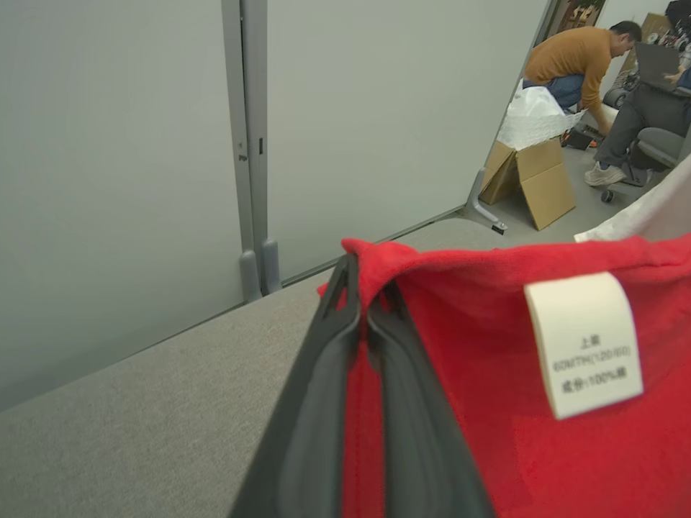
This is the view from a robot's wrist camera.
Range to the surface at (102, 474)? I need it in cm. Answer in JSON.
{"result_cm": 32.7}

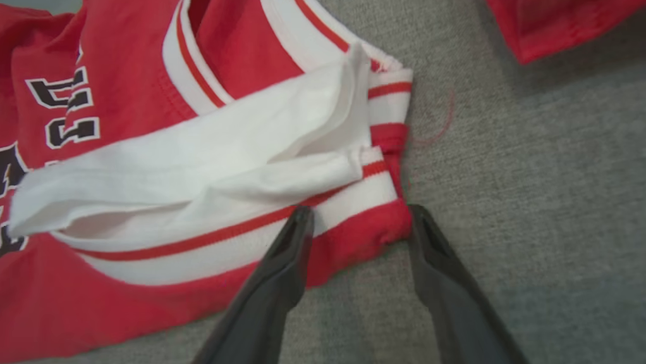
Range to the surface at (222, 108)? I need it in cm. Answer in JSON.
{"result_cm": 12.9}

